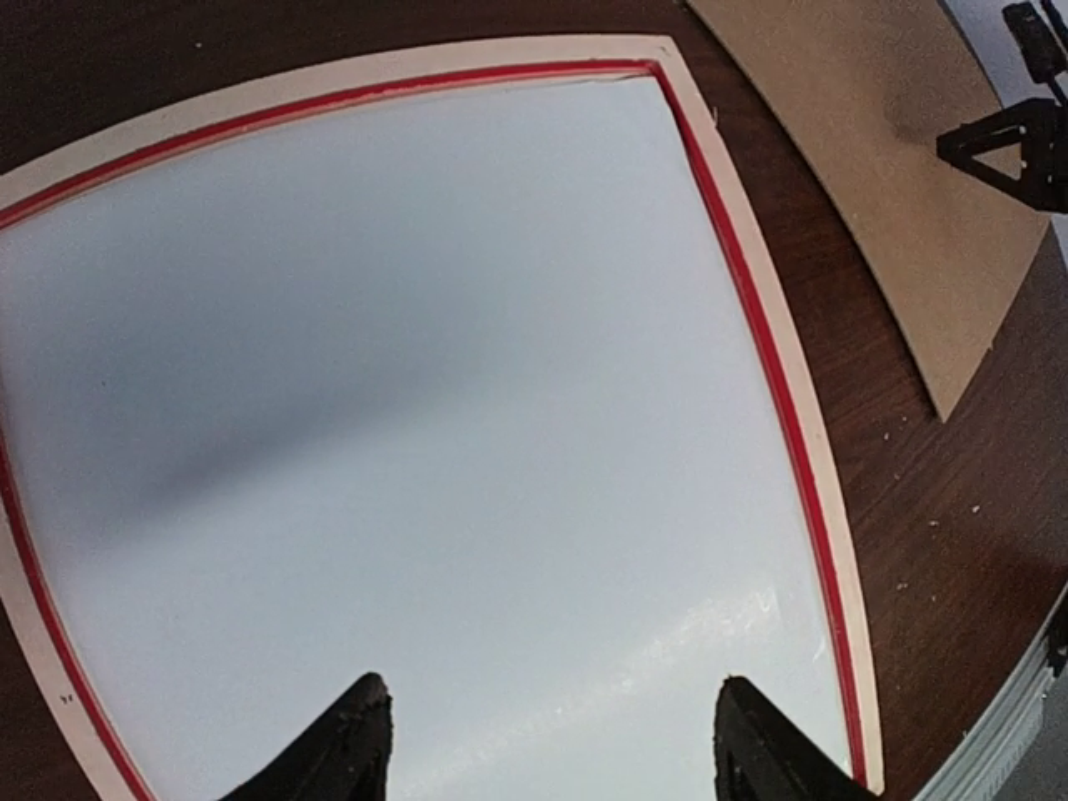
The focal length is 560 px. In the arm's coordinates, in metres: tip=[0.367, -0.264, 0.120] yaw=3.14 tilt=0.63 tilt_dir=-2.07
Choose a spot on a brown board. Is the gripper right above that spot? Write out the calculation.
Brown board: pixel (861, 79)
Spot straight below the gripper: (456, 599)
Offset right in the image ≈ 0.264 m
Offset up in the image ≈ 0.315 m
Image right, in the arm's axes = (cos(yaw), sin(yaw)) = (cos(3.14), sin(3.14)) = (-1.000, 0.002)
Image up, in the arm's axes = (-sin(yaw), cos(yaw)) = (-0.002, -1.000)
Move = offset right * image right + offset up * image up = 0.264 * (-1.000, 0.002) + 0.315 * (-0.002, -1.000) = (-0.265, -0.314) m
New position = tip + move = (0.367, -0.264) + (-0.265, -0.314) = (0.102, -0.578) m
Length of the move = sqrt((-0.265)^2 + (-0.314)^2) = 0.411 m
Lined up (within 0.02 m)? 0.411 >= 0.02, so no
